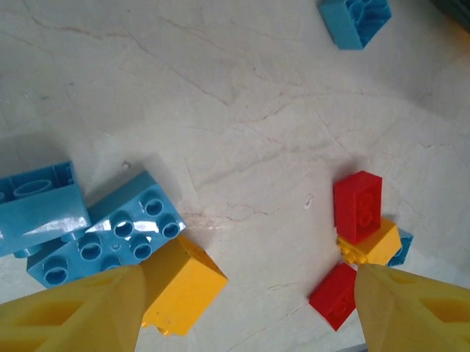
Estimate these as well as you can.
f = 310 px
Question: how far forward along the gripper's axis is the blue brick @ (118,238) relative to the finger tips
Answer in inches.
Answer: about 1.8 in

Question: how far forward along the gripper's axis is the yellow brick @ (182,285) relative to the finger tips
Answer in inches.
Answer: about 1.7 in

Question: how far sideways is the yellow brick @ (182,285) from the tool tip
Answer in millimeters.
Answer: left: 33 mm

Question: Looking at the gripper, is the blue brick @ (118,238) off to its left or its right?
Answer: left

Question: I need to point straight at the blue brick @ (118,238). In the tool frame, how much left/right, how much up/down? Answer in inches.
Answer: left: 2.4 in / down: 0.8 in

